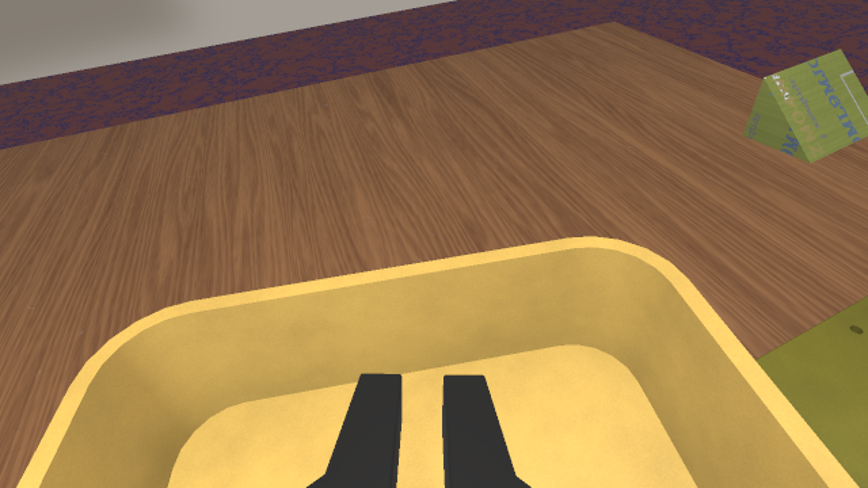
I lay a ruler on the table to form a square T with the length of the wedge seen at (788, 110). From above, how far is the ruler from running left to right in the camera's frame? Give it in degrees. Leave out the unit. 67
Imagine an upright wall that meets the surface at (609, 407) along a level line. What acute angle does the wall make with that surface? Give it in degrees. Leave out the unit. 90
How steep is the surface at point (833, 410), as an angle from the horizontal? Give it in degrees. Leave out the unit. 0
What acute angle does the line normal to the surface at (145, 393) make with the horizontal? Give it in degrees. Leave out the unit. 0
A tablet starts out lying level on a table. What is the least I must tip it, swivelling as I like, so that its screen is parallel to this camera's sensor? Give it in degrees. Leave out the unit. 50
